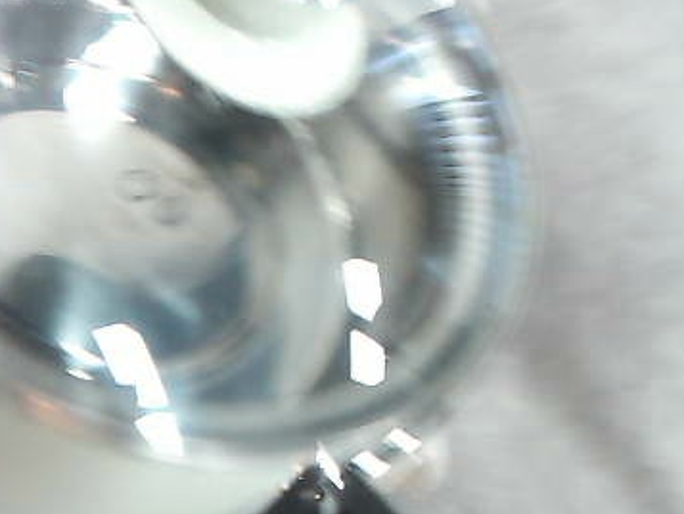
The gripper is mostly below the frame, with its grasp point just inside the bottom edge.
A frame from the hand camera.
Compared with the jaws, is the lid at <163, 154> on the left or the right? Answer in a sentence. Pretty sure it's left.
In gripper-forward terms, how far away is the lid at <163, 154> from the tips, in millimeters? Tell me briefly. 271 millimetres or so.
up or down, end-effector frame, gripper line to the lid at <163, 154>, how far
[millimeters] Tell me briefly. 5 millimetres up.
